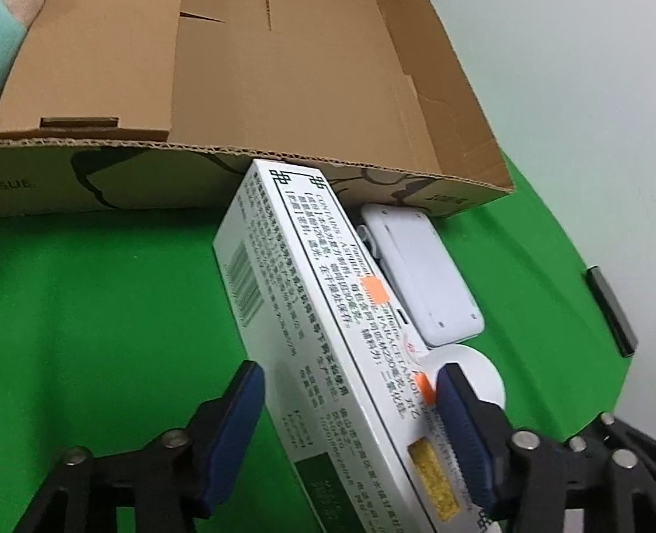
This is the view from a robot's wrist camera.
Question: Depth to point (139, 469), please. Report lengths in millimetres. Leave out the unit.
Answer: 63

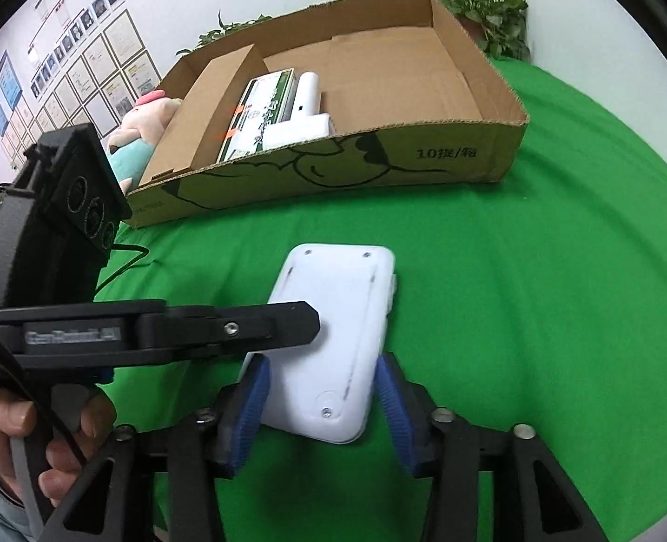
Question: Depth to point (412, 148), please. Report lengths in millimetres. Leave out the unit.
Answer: 189

